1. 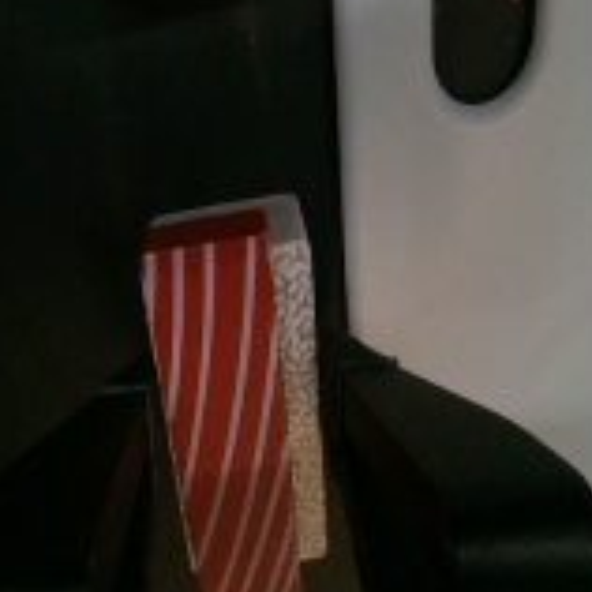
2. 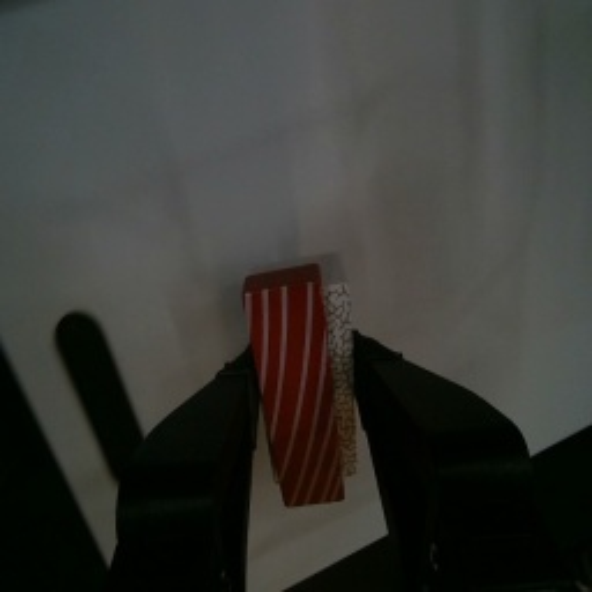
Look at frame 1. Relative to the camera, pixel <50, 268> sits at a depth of 0.13m.
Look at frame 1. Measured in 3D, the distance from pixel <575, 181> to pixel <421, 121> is 0.04m.
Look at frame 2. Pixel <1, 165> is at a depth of 0.13m.
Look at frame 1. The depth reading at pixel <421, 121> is 0.13m.
